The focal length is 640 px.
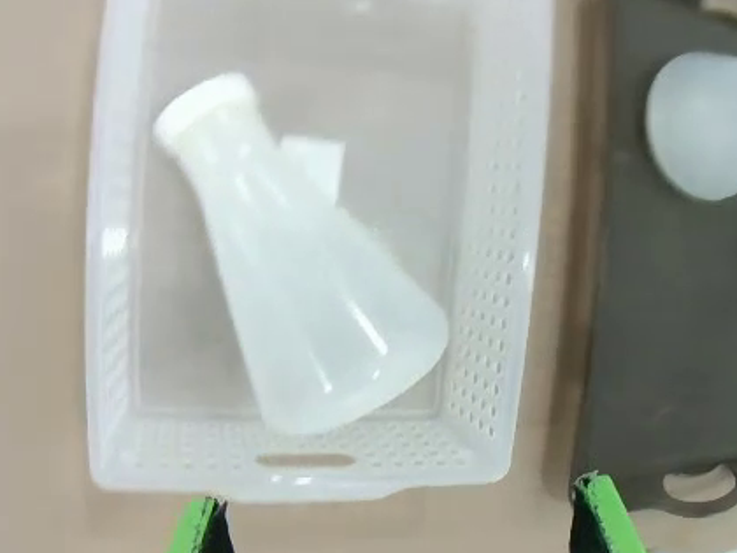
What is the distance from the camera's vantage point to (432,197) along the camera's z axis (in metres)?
0.37

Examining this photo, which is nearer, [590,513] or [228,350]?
[590,513]

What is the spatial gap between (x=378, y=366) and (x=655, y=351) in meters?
0.25

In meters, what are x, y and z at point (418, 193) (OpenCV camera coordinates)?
(0.029, -0.048, 0.369)

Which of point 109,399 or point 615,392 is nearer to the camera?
point 109,399

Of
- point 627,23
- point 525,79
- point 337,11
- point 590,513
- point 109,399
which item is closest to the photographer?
point 590,513

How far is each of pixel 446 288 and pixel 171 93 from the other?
195mm

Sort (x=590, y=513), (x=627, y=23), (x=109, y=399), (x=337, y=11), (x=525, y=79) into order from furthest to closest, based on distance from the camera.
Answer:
(x=627, y=23) > (x=337, y=11) > (x=525, y=79) > (x=109, y=399) > (x=590, y=513)

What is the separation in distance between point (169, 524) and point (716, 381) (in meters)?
0.42

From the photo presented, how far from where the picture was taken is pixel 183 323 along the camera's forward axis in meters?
0.34

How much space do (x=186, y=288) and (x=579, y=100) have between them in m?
0.27

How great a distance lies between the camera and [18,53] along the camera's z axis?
30.2 centimetres

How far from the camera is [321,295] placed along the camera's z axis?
0.910 ft

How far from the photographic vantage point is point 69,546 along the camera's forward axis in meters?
0.34

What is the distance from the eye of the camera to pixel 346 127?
353 mm

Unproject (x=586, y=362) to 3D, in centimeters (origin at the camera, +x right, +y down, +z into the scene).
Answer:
(14.7, 5.6, 40.8)

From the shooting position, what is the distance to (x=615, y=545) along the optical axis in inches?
4.29

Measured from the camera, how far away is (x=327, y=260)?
0.28 metres

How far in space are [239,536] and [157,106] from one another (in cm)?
26.2

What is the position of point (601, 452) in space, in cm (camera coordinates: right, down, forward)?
(16.8, 12.5, 42.5)

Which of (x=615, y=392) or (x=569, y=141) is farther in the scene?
(x=615, y=392)

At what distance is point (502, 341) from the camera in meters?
0.33

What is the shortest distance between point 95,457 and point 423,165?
0.24 m
